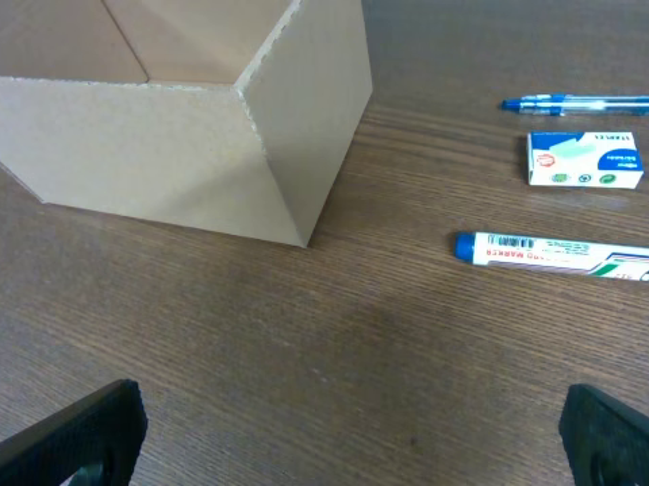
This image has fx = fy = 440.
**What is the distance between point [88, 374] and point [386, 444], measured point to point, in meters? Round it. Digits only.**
0.15

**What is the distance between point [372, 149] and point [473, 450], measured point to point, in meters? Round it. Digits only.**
0.18

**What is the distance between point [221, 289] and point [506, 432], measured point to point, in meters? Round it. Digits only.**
0.15

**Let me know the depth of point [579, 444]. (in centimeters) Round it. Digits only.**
8

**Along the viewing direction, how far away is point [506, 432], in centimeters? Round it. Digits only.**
17

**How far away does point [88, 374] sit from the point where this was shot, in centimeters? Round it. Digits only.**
23

